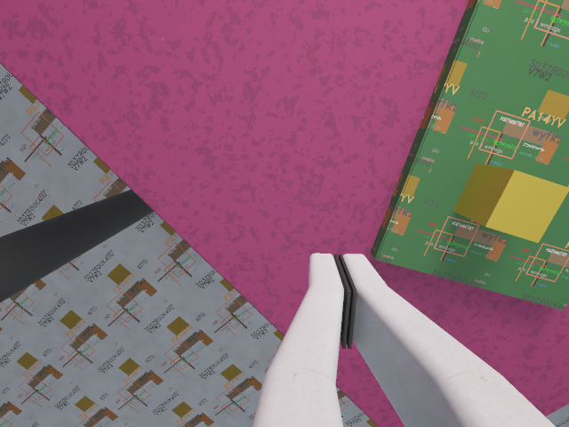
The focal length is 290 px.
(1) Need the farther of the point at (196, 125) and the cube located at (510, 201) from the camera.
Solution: Farther: the point at (196, 125)
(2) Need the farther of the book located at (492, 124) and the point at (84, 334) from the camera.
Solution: Farther: the point at (84, 334)
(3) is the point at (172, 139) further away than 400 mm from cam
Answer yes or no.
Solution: No.
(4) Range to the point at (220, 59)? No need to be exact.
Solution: About 19 cm.
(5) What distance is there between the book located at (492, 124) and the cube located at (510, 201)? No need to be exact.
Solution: About 5 cm, straight-line.
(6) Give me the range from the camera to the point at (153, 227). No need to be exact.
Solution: Estimated at 97 cm.
